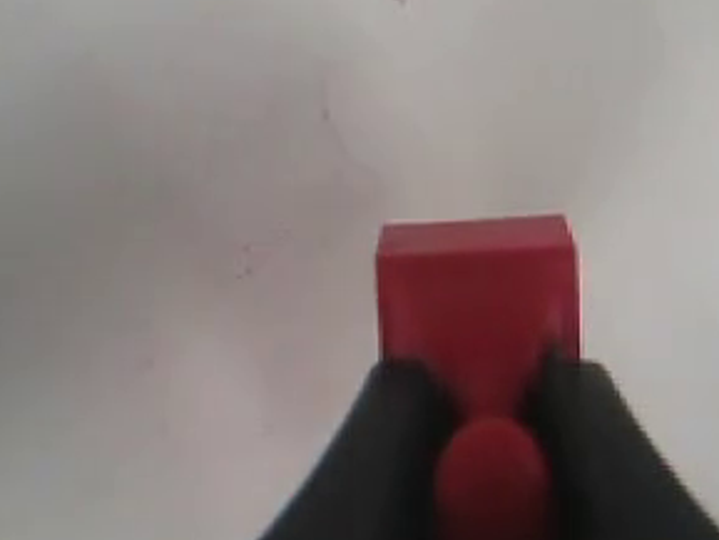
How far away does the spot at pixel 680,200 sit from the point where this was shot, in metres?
0.225
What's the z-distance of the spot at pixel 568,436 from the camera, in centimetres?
10.0
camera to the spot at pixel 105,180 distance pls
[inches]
5.5
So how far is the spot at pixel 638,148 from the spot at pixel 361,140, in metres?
0.069
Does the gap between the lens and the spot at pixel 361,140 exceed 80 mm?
yes
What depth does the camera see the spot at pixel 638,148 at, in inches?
8.5
